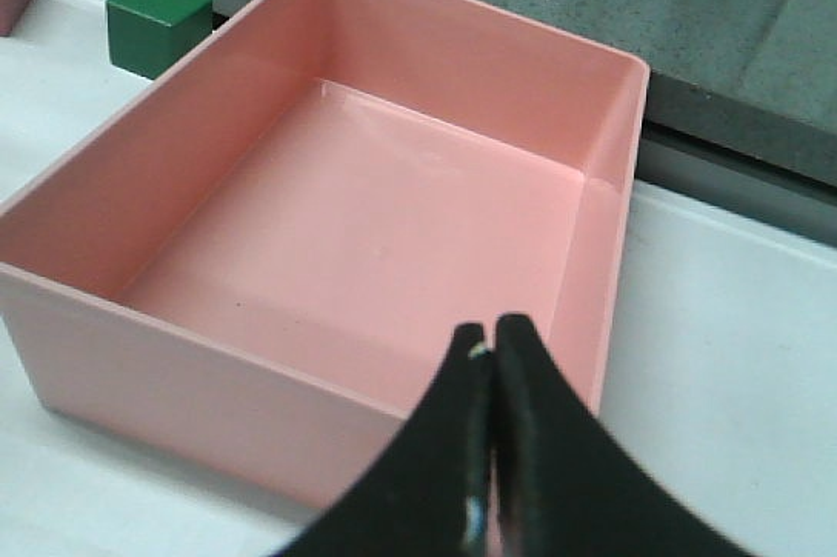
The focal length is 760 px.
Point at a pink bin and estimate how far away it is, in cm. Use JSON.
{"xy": [388, 160], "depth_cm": 51.7}
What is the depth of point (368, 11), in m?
0.526
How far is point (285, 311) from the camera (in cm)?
40.1
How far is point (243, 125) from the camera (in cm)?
46.5
